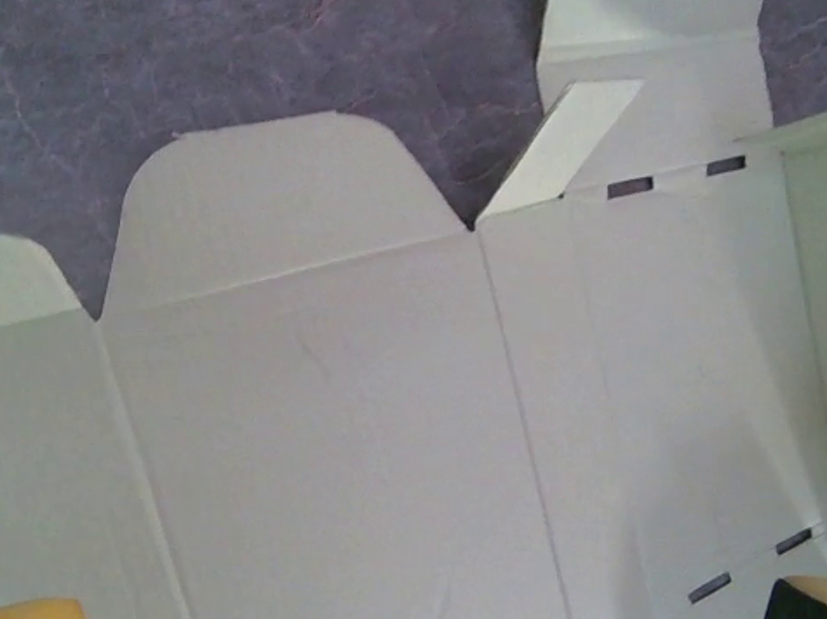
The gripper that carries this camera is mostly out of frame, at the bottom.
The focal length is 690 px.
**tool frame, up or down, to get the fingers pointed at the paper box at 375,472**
down

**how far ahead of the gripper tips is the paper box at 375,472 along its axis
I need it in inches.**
3.5

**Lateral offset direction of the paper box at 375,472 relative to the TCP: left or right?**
left

